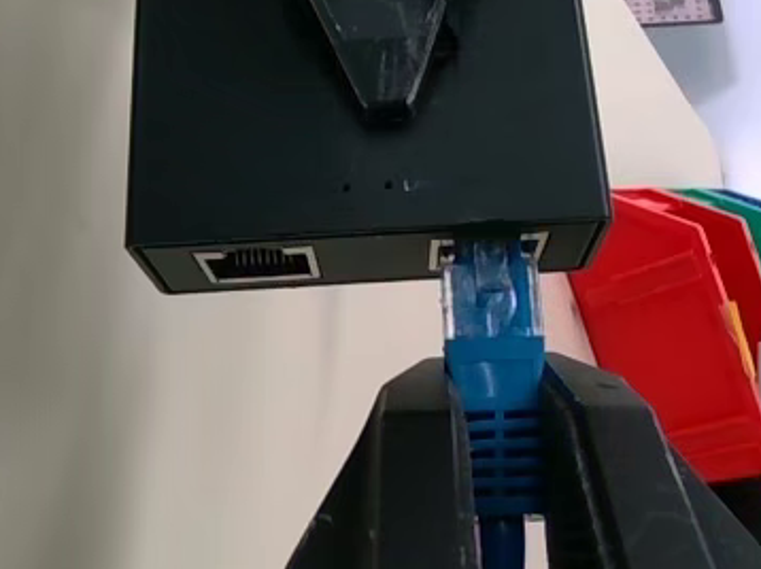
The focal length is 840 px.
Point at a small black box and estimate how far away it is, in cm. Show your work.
Pixel: (264, 185)
Opposite edges: (132, 110), (592, 85)
Apparent span = sqrt((592 - 132)**2 + (110 - 85)**2) = 461 px
Physical span ~ 6.0 cm
Distance from the camera = focal length * physical span / apparent span = 840 * 6.0 / 461 = 10.9 cm
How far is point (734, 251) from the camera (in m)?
0.544
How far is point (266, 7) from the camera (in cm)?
11.2
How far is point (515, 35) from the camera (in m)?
0.109
